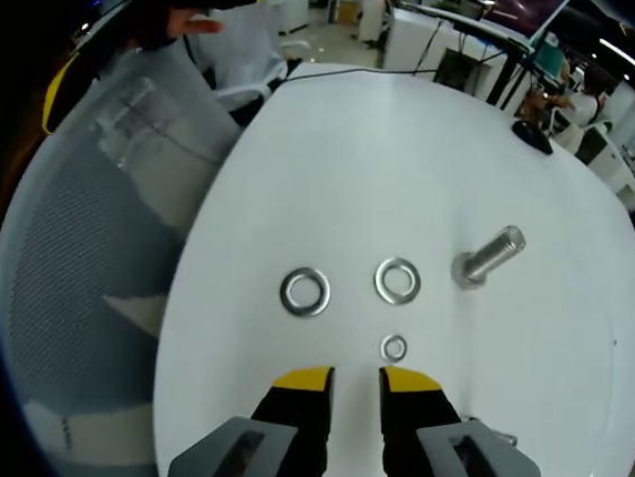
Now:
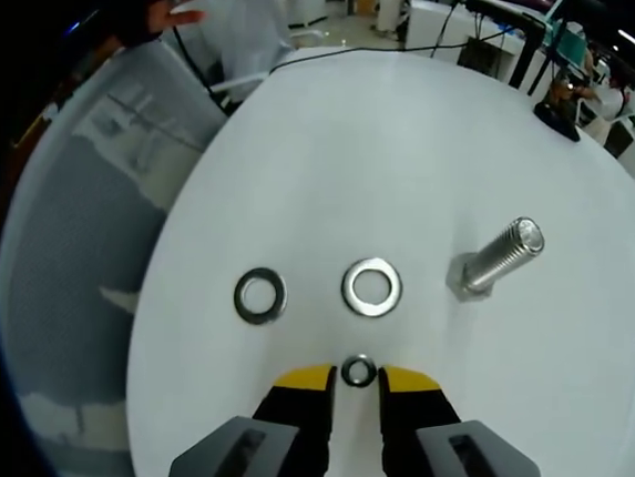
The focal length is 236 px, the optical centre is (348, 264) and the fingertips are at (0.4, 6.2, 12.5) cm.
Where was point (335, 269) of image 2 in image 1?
[364, 267]
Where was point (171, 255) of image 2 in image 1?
[202, 257]
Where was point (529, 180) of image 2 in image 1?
[510, 190]
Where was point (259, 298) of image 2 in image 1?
[305, 293]
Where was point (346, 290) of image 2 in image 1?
[377, 283]
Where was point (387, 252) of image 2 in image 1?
[399, 251]
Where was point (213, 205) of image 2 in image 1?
[243, 211]
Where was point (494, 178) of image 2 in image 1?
[482, 190]
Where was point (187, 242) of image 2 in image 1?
[220, 245]
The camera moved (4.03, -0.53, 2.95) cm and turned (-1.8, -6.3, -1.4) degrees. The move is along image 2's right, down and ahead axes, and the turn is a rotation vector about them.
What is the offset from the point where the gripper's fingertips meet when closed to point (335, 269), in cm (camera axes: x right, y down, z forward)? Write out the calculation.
Match in image 1: (364, 267)
Lens distortion: small
Without the rotation = (364, 267) rotated by (1.8, 6.3, 1.4) degrees = (390, 260)
Parallax in x = 390 - 335 = 55 px
Pixels from centre = 390 - 348 = 42 px
Depth = (focal length × move right - pixels from centre × move ahead) / parallax = (236 × 4.03 - 42 × 2.95) / 55 = (951.08 - 123.9) / 55 = 827.18 / 55 = 15.0 cm
Right of the camera = (x - centre x) × depth / focal length = (335 - 348) × 15.0 / 236 = -0.8 cm
Down from the camera = (y - centre y) × depth / focal length = (269 - 264) × 15.0 / 236 = 0.3 cm
Offset = (right, down, depth) - fingertips = (-0.8, 0.3, 15.0) - (0.4, 6.2, 12.5) = (-1.2, -5.9, 2.5) cm
Between the fingers? no
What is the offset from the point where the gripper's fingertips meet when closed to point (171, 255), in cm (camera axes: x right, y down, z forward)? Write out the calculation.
Match in image 1: (202, 257)
Lens distortion: too large to triangulate
Depth ≈ 14.5 cm
Right of the camera ≈ -13.8 cm
Down from the camera ≈ -0.7 cm
Offset = (right, down, depth) - fingertips = (-13.8, -0.7, 14.5) - (0.4, 6.2, 12.5) = (-14.2, -6.9, 2.0) cm
Between the fingers? no
